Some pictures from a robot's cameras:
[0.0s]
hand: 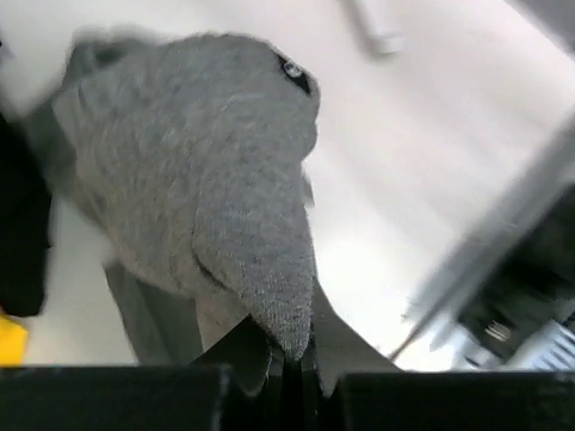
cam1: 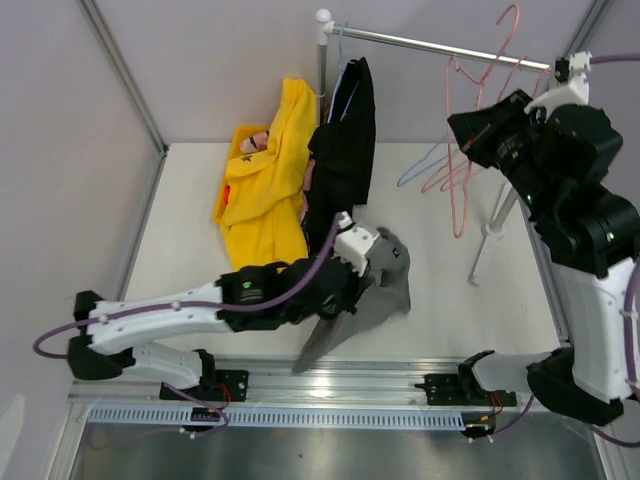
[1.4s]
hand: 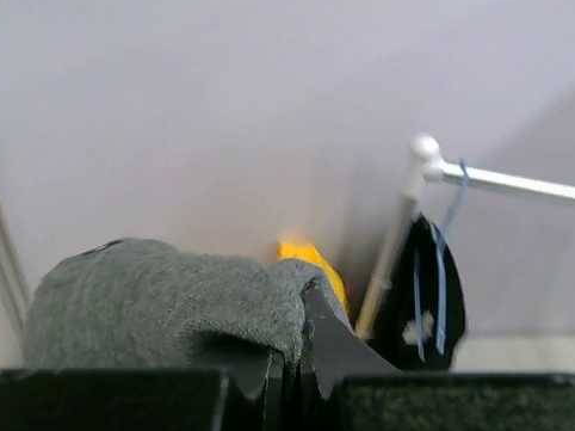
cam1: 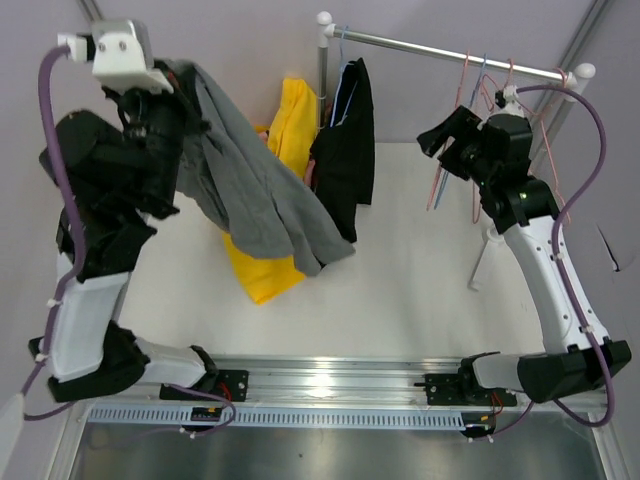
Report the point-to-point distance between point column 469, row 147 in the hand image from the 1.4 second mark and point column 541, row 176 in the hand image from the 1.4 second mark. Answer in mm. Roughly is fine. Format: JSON {"result_mm": 141}
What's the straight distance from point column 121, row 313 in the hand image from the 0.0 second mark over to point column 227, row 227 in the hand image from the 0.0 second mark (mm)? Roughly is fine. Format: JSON {"result_mm": 327}
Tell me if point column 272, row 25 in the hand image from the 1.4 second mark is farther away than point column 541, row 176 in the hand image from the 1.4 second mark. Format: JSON {"result": false}
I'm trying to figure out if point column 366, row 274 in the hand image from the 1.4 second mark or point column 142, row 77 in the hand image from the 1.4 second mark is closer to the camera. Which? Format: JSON {"result": "point column 142, row 77 in the hand image from the 1.4 second mark"}
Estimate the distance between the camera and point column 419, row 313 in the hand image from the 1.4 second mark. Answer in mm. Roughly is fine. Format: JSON {"result_mm": 546}
